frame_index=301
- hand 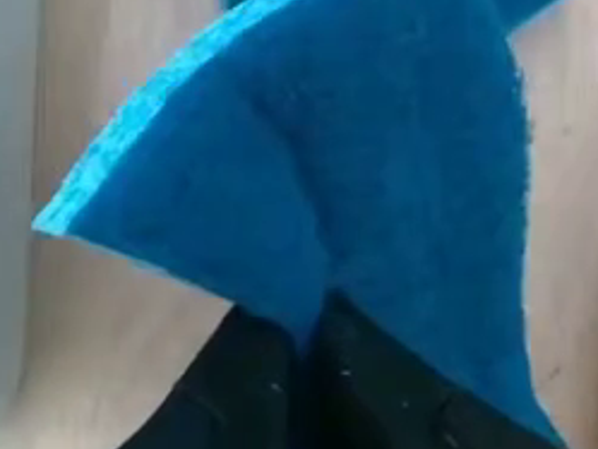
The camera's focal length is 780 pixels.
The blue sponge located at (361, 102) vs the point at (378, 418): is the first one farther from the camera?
Yes.

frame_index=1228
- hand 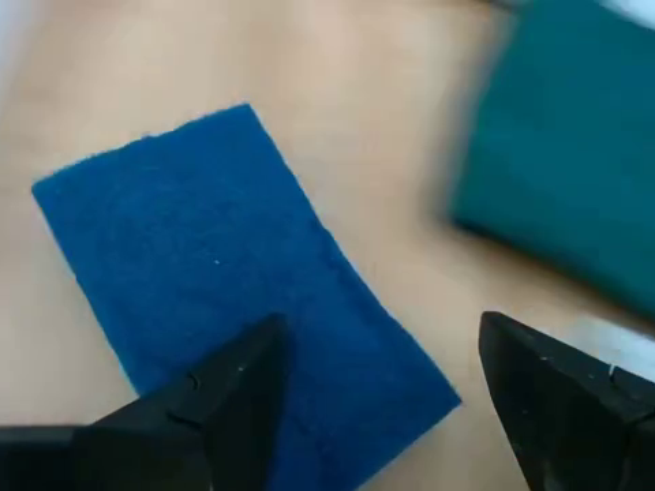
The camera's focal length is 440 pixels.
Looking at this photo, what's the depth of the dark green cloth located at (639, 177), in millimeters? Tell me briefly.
About 154 millimetres.

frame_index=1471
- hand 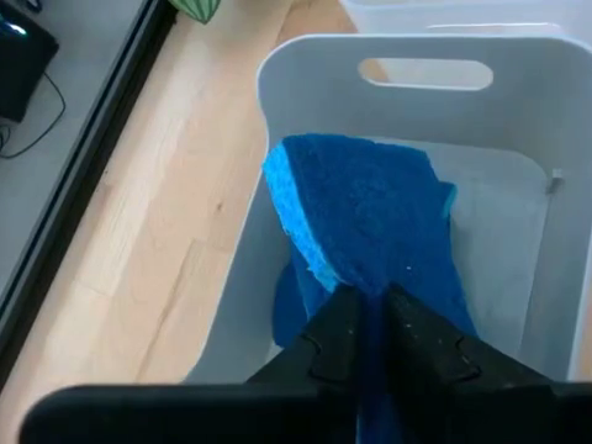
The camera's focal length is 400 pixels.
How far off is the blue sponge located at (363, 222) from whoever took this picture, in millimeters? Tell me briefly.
Somewhere near 116 millimetres.

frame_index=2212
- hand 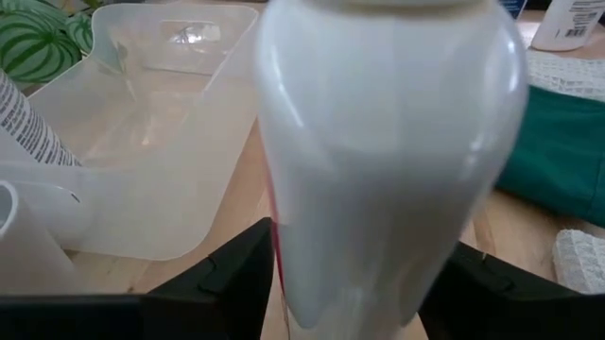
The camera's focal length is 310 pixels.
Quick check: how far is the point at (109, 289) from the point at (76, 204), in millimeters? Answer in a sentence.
It's about 58 millimetres.

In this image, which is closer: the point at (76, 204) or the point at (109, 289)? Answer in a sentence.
The point at (76, 204) is nearer the lens.

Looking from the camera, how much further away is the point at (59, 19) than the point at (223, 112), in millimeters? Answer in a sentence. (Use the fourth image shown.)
It's 76 millimetres farther away.

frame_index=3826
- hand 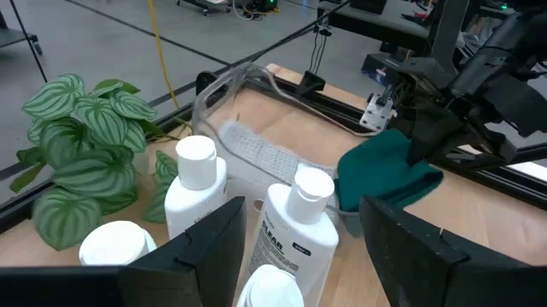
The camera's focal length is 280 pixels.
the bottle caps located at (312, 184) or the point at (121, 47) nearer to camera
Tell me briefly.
the bottle caps located at (312, 184)

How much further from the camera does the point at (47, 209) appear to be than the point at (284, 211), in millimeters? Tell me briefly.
Something like 65 millimetres.

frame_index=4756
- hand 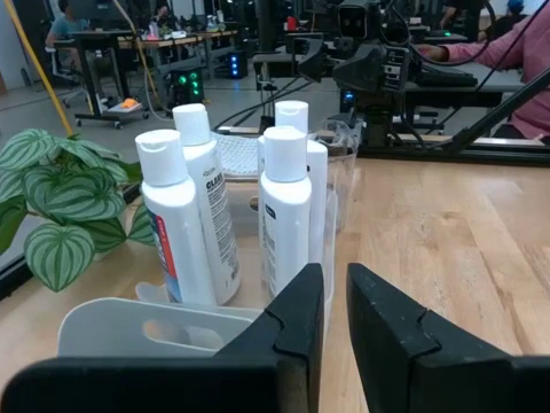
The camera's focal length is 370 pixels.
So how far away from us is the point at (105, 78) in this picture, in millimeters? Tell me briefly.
Looks like 4874 millimetres.

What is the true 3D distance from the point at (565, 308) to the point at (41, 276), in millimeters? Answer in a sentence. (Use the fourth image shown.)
It comes to 148 millimetres.

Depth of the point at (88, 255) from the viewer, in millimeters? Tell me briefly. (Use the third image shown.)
Estimated at 325 millimetres.

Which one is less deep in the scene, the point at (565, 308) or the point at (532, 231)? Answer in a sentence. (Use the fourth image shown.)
The closer one is the point at (565, 308).

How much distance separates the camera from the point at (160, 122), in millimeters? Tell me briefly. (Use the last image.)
4365 millimetres from the camera.

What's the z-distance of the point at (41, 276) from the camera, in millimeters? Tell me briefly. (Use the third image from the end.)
Estimated at 108 millimetres.

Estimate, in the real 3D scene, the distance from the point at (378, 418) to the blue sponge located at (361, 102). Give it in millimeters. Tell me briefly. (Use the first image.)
About 49 millimetres, straight-line.

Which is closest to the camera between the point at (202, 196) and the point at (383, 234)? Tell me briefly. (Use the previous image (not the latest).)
Should be the point at (383, 234).

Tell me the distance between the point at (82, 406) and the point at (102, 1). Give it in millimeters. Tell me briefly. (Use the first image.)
roughly 105 millimetres

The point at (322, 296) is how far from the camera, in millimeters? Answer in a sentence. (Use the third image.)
I'd say 111 millimetres.

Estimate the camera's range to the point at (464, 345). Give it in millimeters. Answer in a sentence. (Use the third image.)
I'd say 66 millimetres.

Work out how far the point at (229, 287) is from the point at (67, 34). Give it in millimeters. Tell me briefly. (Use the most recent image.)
Somewhere around 4704 millimetres.

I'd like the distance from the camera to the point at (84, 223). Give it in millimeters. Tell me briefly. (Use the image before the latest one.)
Roughly 264 millimetres from the viewpoint.

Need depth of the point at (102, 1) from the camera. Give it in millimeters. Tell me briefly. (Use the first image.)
Roughly 194 millimetres.

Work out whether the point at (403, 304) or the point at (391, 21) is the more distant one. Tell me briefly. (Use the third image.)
The point at (391, 21), I'd say.

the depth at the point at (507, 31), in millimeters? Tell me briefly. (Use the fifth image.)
Depth: 292 millimetres.

